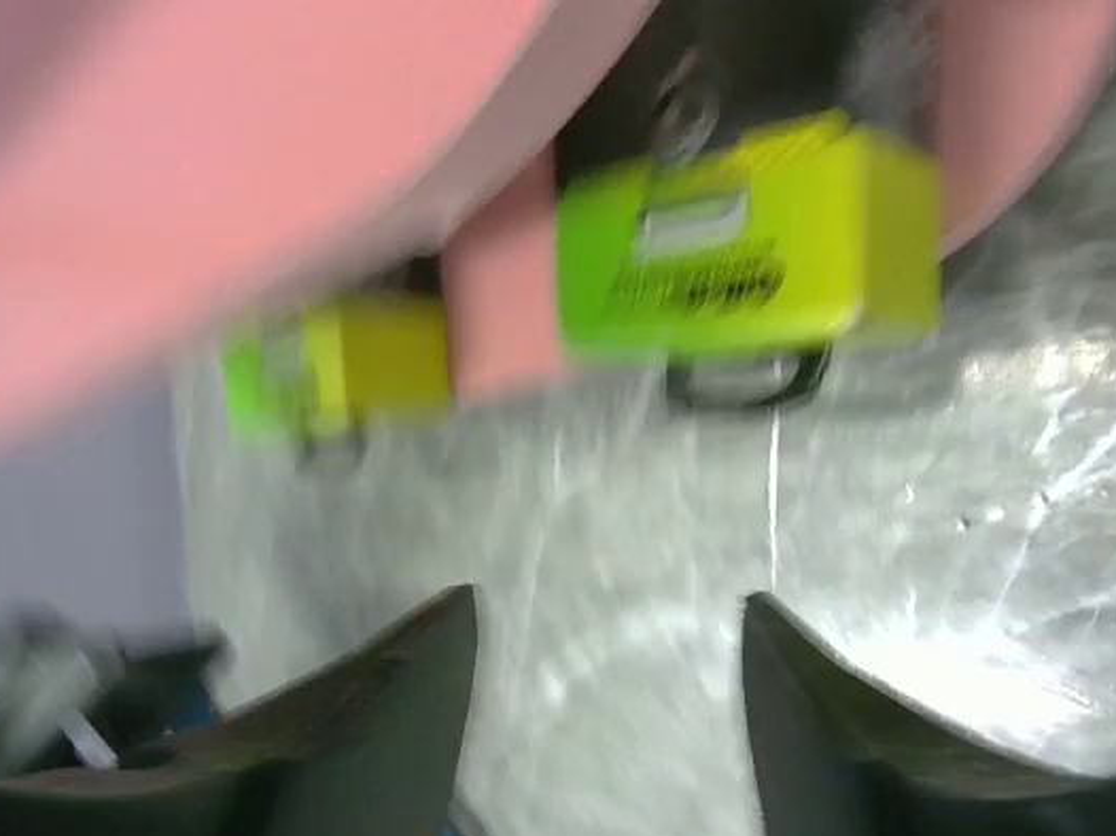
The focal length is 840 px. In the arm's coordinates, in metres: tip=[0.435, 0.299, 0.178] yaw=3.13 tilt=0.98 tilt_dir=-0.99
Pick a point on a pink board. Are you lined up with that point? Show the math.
Pink board: pixel (162, 168)
Going straight down, the gripper lands at: (936, 517)
Error right in the picture: about -0.084 m
Error up in the picture: about 0.083 m
Picture right, in the arm's axes = (cos(yaw), sin(yaw)) = (cos(3.13), sin(3.13)) = (-1.000, 0.012)
Picture up, in the arm's axes = (-sin(yaw), cos(yaw)) = (-0.012, -1.000)
Move = error right * picture right + error up * picture up = -0.084 * (-1.000, 0.012) + 0.083 * (-0.012, -1.000) = (0.083, -0.084) m
Goal = tip + move = (0.435, 0.299) + (0.083, -0.084) = (0.518, 0.215) m
Length of the move = sqrt(0.083^2 + (-0.084)^2) = 0.118 m
Lined up (within 0.02 m)? 0.118 >= 0.02, so no
